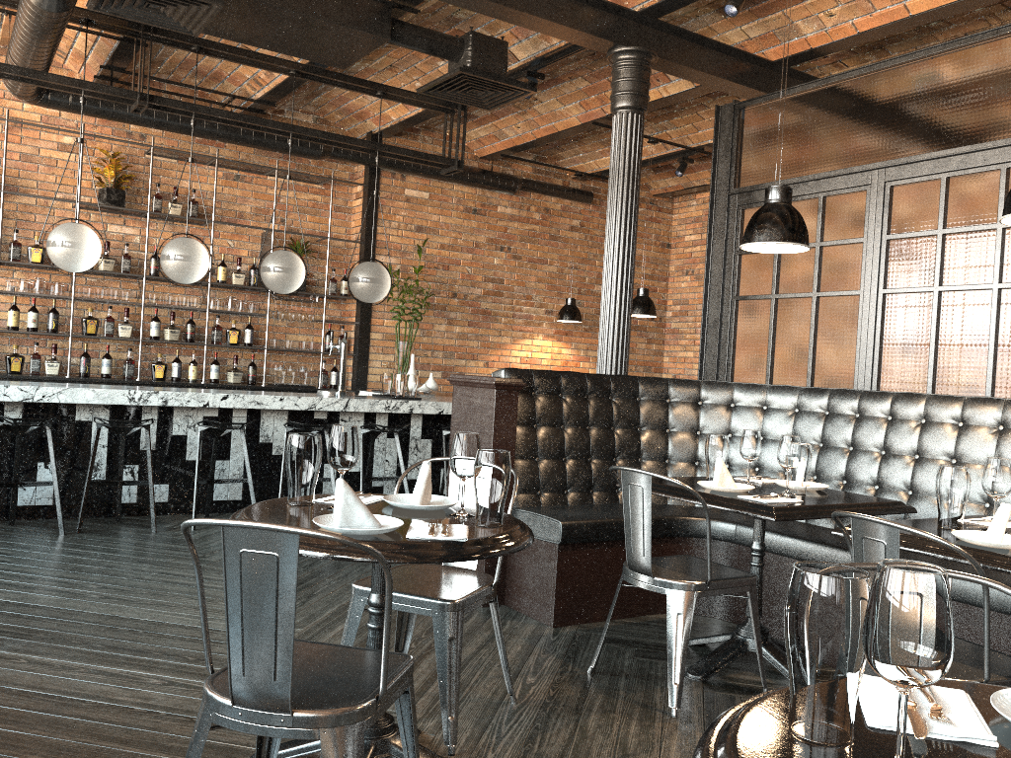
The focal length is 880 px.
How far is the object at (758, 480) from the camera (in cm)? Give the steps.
Opposite edges: (736, 482), (777, 479)
Physical span ≈ 19.3 cm
Span in the image = sqrt((777 - 736)^2 + (482 - 479)^2) = 41 px
Distance from the camera = focal length * physical span / span in the image = 880 * 19.3 / 41 = 414.2 cm
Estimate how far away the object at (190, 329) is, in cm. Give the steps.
Opposite edges: (191, 311), (191, 342)
Physical span ≈ 28.9 cm
Span in the image = 342 - 311 = 31 px
Distance from the camera = focal length * physical span / span in the image = 880 * 28.9 / 31 = 820.4 cm
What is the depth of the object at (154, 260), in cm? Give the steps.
Opposite edges: (156, 247), (152, 276)
Physical span ≈ 26.6 cm
Span in the image = sqrt((156 - 152)^2 + (276 - 247)^2) = 29 px
Distance from the camera = focal length * physical span / span in the image = 880 * 26.6 / 29 = 807.2 cm
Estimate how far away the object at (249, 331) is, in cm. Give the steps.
Opposite edges: (250, 316), (249, 346)
Physical span ≈ 28.9 cm
Span in the image = sqrt((250 - 249)^2 + (346 - 316)^2) = 30 px
Distance from the camera = focal length * physical span / span in the image = 880 * 28.9 / 30 = 847.7 cm
